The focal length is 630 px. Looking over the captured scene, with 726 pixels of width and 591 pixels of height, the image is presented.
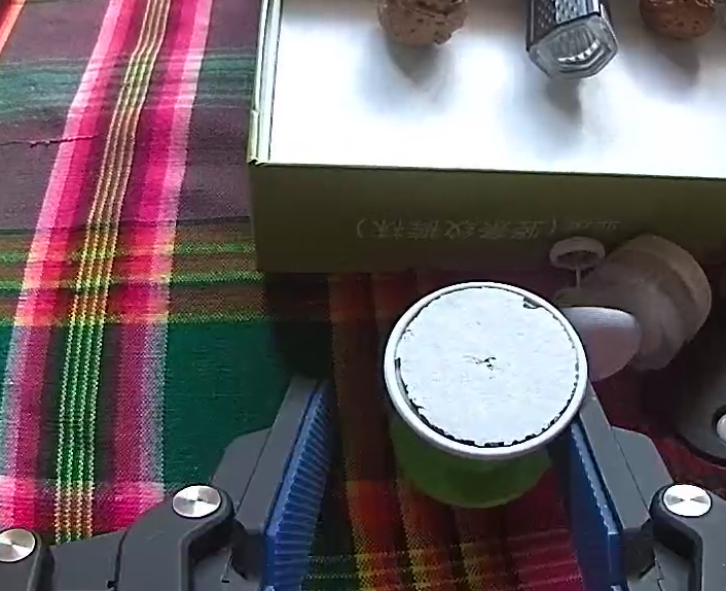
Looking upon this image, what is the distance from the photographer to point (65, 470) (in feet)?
0.39

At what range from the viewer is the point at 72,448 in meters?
0.12

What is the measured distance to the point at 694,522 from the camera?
0.238 feet

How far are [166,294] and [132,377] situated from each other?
2.1 cm

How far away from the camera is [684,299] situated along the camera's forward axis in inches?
4.85

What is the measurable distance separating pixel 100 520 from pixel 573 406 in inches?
3.66

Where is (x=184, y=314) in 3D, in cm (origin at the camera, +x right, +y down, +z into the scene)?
(-4.0, 0.5, 14.0)

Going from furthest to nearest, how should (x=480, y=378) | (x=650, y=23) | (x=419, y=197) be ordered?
(x=650, y=23) > (x=419, y=197) > (x=480, y=378)

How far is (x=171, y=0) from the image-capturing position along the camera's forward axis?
0.652 ft

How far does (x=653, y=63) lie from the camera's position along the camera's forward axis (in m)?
0.20

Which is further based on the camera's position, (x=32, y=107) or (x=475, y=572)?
(x=32, y=107)

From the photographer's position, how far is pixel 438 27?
178 mm

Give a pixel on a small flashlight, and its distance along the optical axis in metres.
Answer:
[567,19], 0.171 metres

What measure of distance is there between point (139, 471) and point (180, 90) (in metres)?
0.11

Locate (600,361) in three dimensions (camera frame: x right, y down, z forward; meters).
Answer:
(0.048, 0.014, 0.123)

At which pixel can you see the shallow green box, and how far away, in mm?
[594,219], 133 mm

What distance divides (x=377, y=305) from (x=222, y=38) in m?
0.11

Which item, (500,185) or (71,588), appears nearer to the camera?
(71,588)

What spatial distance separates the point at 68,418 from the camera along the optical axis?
4.93 inches
